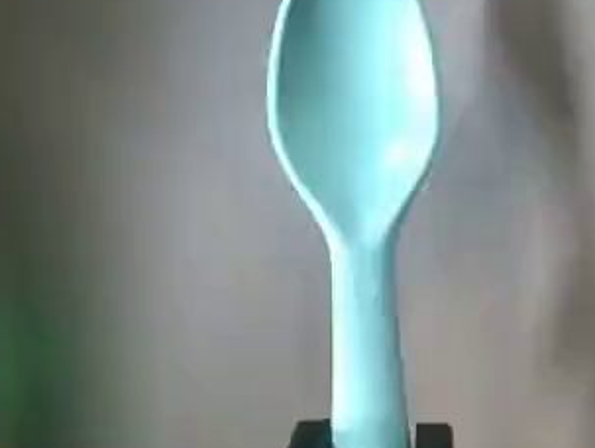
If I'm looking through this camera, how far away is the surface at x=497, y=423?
Approximately 192 millimeters.
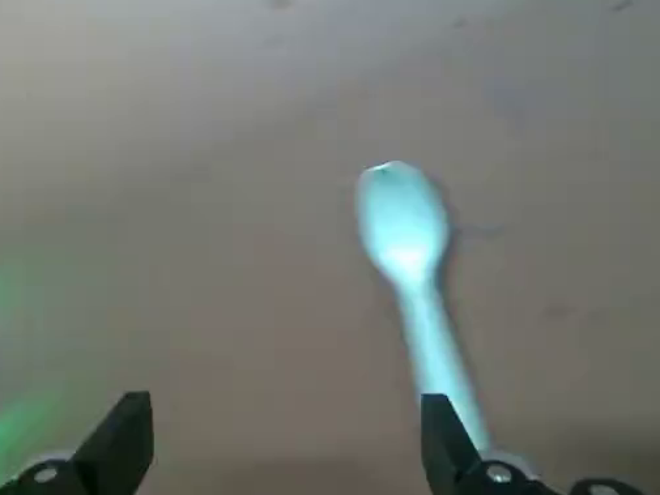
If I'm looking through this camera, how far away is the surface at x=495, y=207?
Approximately 202 millimeters.
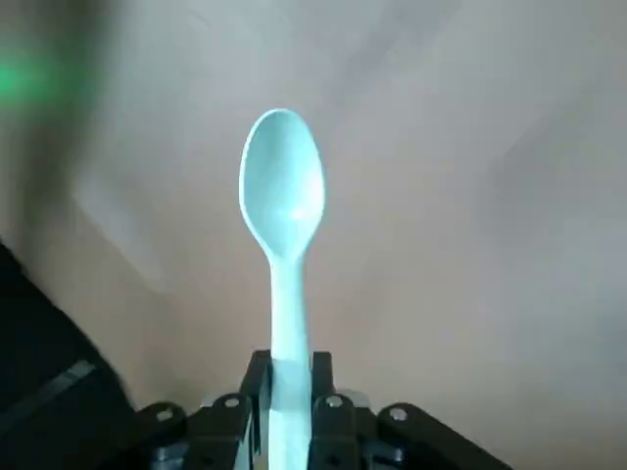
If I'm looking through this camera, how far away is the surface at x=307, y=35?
Approximately 239 millimeters.
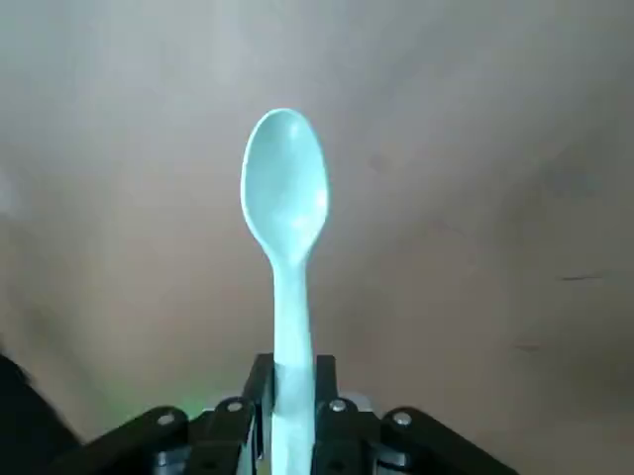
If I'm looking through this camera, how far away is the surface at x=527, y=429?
Approximately 270 millimeters.
